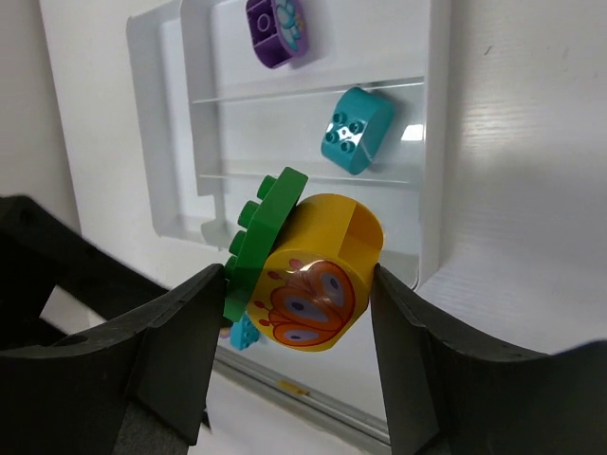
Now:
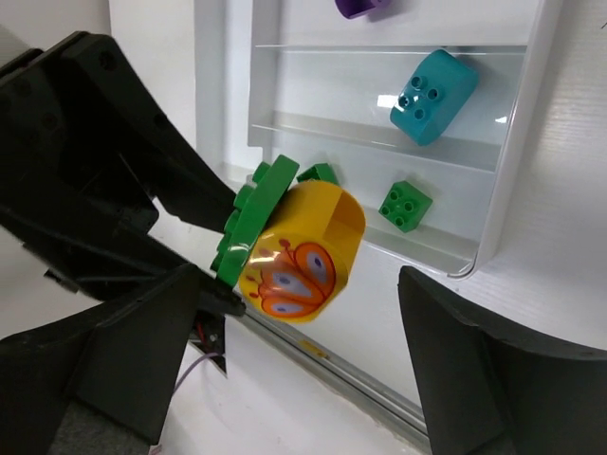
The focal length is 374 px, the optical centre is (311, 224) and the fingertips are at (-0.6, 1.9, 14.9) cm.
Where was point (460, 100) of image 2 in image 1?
[381, 129]
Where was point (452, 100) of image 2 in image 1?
[373, 130]
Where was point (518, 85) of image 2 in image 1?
[423, 110]
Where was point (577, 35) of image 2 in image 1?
[466, 62]
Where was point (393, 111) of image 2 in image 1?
[322, 146]
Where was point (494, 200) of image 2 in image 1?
[424, 215]
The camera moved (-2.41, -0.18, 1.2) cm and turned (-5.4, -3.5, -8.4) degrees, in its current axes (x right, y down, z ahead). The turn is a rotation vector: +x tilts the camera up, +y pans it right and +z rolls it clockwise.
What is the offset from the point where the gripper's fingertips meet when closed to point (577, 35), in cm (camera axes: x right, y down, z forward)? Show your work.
Same point in image 1: (466, 62)
Lens distortion: small
Corrected for the turn = (466, 62) rotated by (5.4, 3.5, 8.4) degrees = (528, 41)
Disparity in x = 528 − 577 = -49 px
Pixels from centre = 528 − 311 = 217 px
Depth = (focal length × move right − pixels from centre × move ahead) ÷ disparity = (374 × (-2.41) − 217 × 1.2) ÷ (-49) = (-901.34 − 260.4) ÷ (-49) = -1161.74 ÷ (-49) = 23.7 cm
Right of the camera ≈ 17.1 cm
Down from the camera ≈ -12.2 cm
Offset = (right, down, depth) − fingertips = (17.1, -12.2, 23.7) − (-0.6, 1.9, 14.9) = (17.7, -14.1, 8.8) cm
Between the fingers? no
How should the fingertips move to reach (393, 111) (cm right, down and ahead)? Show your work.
Same point in image 1: (322, 146)
Lens distortion: small
Corrected for the turn = (322, 146) rotated by (5.4, 3.5, 8.4) degrees = (360, 112)
Disparity in x = 360 − 393 = -33 px
Pixels from centre = 360 − 311 = 49 px
Depth = (focal length × move right − pixels from centre × move ahead) ÷ disparity = (374 × (-2.41) − 49 × 1.2) ÷ (-33) = (-901.34 − 58.8) ÷ (-33) = -960.14 ÷ (-33) = 29.1 cm
Right of the camera = (x − centre x) × depth ÷ focal length = (393 − 311) × 29.1 ÷ 374 = 6.4 cm
Down from the camera = (y − centre y) × depth ÷ focal length = (111 − 224) × 29.1 ÷ 374 = -8.8 cm
Offset = (right, down, depth) − fingertips = (6.4, -8.8, 29.1) − (-0.6, 1.9, 14.9) = (7.0, -10.7, 14.2) cm
Between the fingers? no
